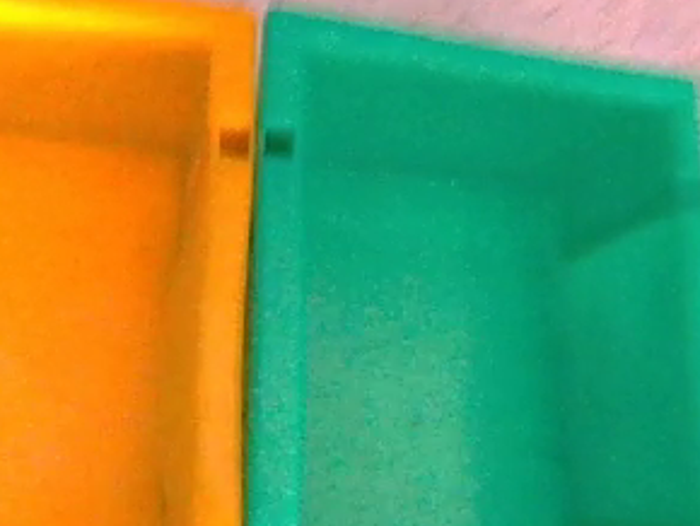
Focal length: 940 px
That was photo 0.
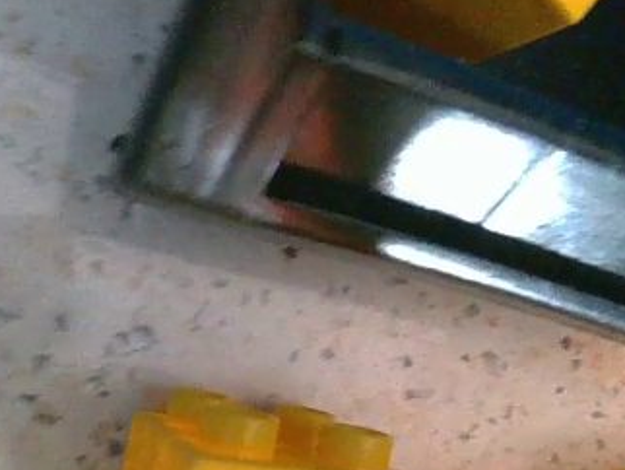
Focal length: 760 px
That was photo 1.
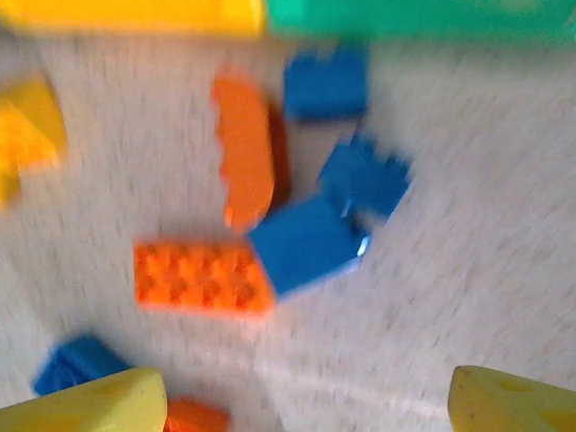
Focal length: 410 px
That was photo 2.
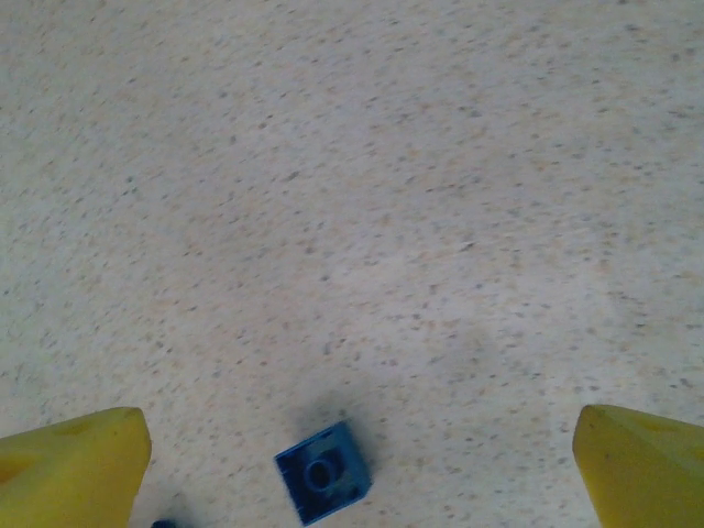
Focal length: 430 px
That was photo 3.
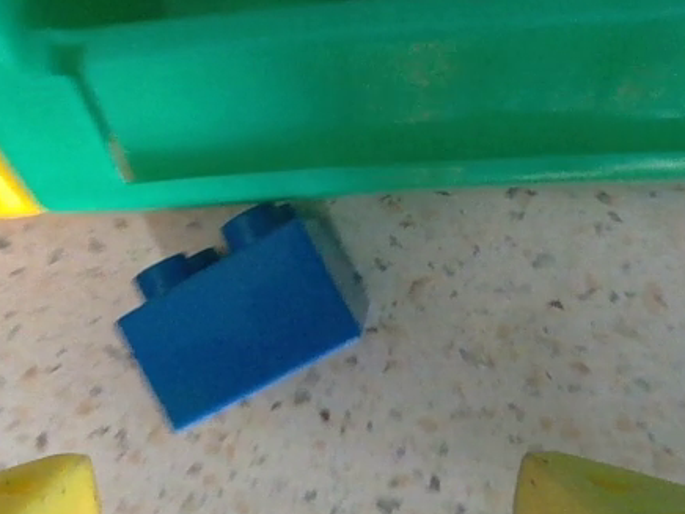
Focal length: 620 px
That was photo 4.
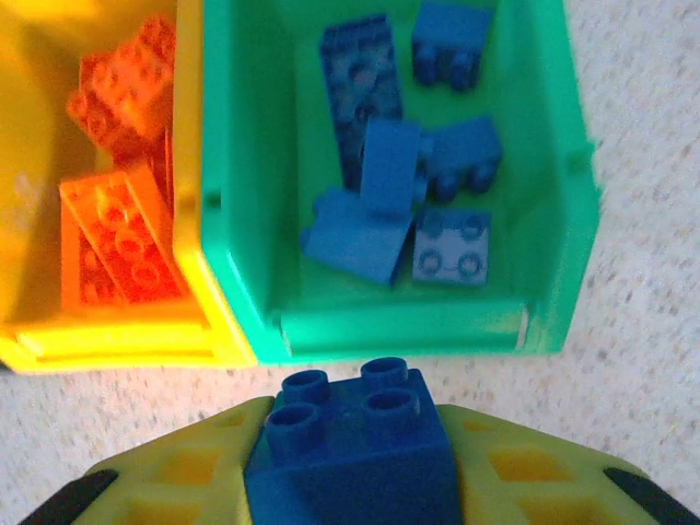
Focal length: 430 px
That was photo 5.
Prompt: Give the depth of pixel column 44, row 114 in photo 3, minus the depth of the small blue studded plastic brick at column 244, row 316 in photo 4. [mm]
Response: 208

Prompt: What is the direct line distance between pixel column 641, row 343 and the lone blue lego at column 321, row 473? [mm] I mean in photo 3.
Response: 151

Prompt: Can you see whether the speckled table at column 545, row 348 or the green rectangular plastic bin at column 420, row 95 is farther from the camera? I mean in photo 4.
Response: speckled table

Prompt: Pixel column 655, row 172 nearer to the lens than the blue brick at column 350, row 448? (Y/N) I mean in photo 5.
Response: N.

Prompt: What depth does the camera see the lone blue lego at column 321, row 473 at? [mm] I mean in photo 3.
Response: 191

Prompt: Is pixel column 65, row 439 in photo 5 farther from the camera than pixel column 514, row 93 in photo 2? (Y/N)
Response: Y.

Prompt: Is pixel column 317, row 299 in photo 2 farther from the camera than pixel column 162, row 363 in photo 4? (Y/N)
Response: Y.

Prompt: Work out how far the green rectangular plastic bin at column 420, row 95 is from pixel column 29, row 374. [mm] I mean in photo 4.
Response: 99

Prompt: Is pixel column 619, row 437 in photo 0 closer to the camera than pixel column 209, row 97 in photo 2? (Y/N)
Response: N.

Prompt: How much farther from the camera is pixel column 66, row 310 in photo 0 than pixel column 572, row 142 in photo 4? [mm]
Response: 193

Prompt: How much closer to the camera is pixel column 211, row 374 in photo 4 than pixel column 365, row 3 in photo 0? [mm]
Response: 231

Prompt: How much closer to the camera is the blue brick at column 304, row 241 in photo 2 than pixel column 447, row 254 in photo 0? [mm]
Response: 138

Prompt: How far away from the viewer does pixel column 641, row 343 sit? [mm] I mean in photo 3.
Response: 184

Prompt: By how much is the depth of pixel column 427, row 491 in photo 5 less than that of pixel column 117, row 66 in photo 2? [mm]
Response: 145

